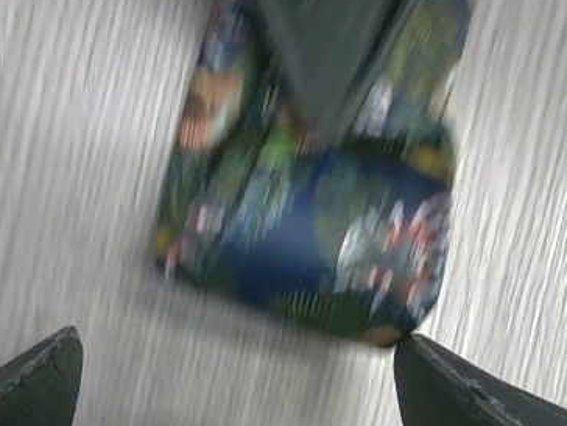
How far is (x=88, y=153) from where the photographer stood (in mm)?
162

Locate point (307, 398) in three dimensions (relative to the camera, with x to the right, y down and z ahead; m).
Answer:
(0.007, 0.053, 0.170)

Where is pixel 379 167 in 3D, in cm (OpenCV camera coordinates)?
(2.2, -1.0, 14.5)

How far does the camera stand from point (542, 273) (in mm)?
191

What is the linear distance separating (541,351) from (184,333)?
0.11m

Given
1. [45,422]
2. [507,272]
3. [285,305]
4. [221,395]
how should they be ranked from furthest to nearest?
[507,272], [221,395], [285,305], [45,422]

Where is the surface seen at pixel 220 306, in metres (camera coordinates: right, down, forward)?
(-0.017, 0.026, 0.167)

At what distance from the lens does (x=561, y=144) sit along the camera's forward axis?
0.643 ft

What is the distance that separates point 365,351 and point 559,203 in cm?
7.8

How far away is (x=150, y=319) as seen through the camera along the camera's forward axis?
6.39 inches

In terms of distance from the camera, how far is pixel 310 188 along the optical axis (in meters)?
0.14

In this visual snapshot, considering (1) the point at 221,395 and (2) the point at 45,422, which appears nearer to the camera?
(2) the point at 45,422

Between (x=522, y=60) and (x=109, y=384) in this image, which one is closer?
(x=109, y=384)

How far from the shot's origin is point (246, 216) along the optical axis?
14.0 centimetres

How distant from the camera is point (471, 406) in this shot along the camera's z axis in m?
0.10

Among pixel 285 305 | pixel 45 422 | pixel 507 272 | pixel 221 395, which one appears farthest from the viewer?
pixel 507 272

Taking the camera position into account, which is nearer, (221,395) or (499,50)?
(221,395)

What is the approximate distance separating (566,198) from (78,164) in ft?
0.48

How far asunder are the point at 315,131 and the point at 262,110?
1.7 centimetres

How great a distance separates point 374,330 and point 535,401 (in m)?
0.05

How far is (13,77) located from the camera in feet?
0.52

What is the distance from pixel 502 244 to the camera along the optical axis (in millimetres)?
189

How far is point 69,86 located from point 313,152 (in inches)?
2.72
